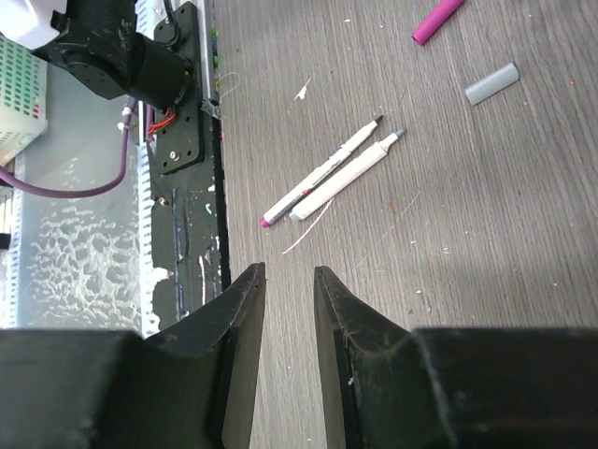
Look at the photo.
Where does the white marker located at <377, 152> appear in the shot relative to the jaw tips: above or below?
above
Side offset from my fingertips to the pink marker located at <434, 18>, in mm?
right by 102 millimeters
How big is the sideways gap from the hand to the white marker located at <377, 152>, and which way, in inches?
right by 2.5 inches
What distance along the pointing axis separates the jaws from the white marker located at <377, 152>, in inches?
about 5.4 inches
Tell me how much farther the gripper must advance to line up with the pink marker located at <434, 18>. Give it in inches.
about 7.8 inches
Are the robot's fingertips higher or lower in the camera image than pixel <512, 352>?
higher
